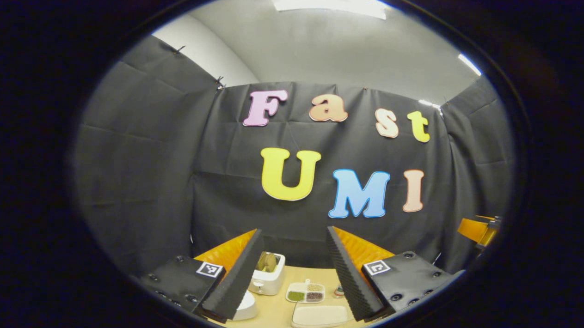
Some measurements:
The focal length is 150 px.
Order the spot at (214, 93) and the spot at (319, 168) by distance to the camera: which is closest? Answer in JSON.
=> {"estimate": "spot at (319, 168)"}
Compute the depth of the spot at (304, 243) in camera coordinates. (in cm) A rough figure will do. Answer in JSON.
=> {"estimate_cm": 64}
The spot at (272, 174) — depth? (in cm) A rough figure will do. Answer in JSON.
=> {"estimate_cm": 70}
Based on this photo, what's the distance between the spot at (272, 174) and the spot at (304, 243)? (in cm) A rough figure will do. Answer in JSON.
=> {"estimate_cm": 43}
